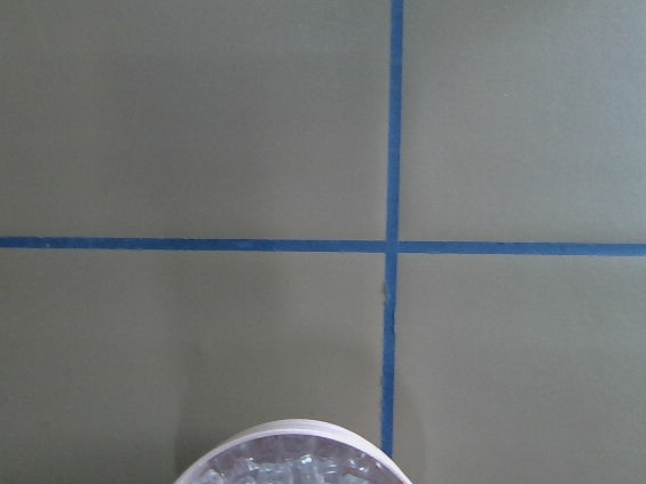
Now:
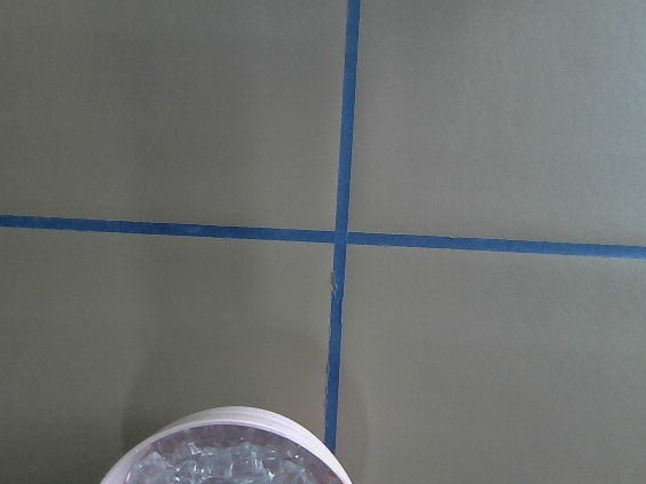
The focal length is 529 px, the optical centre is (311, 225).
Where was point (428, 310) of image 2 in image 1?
[483, 318]
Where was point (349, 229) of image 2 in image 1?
[400, 238]
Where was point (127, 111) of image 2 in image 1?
[177, 129]
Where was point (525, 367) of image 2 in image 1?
[585, 374]
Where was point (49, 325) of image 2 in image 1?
[102, 343]
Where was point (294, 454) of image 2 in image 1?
[357, 465]
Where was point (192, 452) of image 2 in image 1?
[250, 468]
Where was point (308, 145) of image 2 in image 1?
[355, 156]
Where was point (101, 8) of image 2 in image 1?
[151, 32]
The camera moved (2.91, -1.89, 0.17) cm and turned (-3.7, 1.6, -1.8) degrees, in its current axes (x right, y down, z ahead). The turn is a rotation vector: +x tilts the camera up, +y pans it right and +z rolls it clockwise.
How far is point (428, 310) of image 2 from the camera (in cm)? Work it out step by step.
In image 1: (483, 318)
Lens distortion: small
With the camera's turn undone = (483, 318) rotated by (3.7, -1.6, 1.8) degrees = (463, 288)
Shift in x = 463 - 428 = 35 px
Pixels from centre = 463 - 311 = 152 px
Depth = (focal length * move right - pixels from centre * move ahead) / shift = (529 * 2.91 - 152 * 0.17) / 35 = (1539.39 - 25.84) / 35 = 1513.55 / 35 = 43.2 cm
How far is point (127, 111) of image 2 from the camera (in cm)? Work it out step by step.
In image 1: (177, 129)
Lens distortion: small
With the camera's turn undone = (177, 129) rotated by (3.7, -1.6, 1.8) degrees = (163, 88)
Shift in x = 163 - 127 = 36 px
Pixels from centre = 163 - 311 = -148 px
Depth = (focal length * move right - pixels from centre * move ahead) / shift = (529 * 2.91 - (-148) * 0.17) / 36 = (1539.39 - (-25.16)) / 36 = 1564.55 / 36 = 43.5 cm
